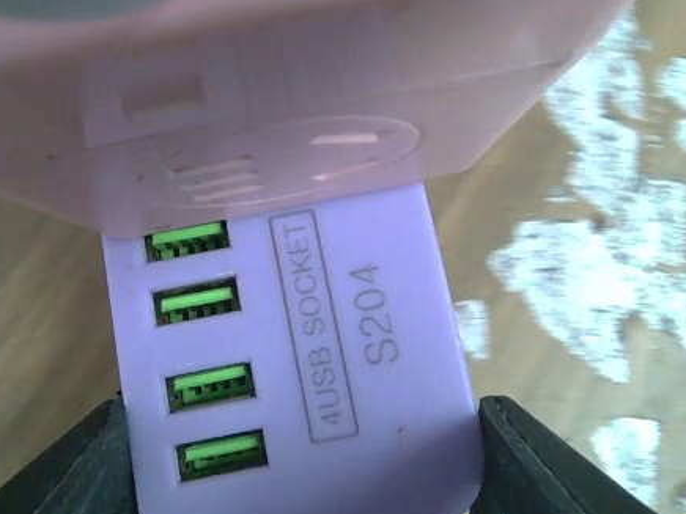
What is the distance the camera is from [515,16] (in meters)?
0.043

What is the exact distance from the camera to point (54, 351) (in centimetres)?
11.5

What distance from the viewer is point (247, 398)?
8.6cm

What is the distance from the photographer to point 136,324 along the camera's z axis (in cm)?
8.7

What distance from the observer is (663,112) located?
0.132 metres

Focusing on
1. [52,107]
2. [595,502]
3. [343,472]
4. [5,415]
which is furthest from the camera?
[5,415]

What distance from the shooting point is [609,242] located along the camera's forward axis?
126 millimetres

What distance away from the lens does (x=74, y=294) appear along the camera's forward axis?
0.382ft

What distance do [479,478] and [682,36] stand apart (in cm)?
10.7

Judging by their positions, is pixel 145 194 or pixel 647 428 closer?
pixel 145 194

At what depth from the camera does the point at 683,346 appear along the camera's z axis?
125mm

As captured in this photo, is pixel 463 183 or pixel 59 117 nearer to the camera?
pixel 59 117

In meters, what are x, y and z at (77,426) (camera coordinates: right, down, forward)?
(-0.035, 0.022, 0.081)

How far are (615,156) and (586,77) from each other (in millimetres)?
18

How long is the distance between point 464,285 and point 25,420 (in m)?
0.087

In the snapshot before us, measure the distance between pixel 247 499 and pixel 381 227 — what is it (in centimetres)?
4.2

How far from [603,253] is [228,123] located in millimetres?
97

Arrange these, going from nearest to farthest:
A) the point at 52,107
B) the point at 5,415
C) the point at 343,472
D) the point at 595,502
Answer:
the point at 52,107 < the point at 595,502 < the point at 343,472 < the point at 5,415

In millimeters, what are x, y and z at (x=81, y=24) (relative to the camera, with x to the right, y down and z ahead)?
(-16, -14, 35)

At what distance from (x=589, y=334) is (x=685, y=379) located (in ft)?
0.066

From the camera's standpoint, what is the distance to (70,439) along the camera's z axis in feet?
0.253

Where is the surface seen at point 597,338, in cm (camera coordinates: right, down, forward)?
(4.9, 1.6, 12.3)

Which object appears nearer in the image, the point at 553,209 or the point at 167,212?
the point at 167,212
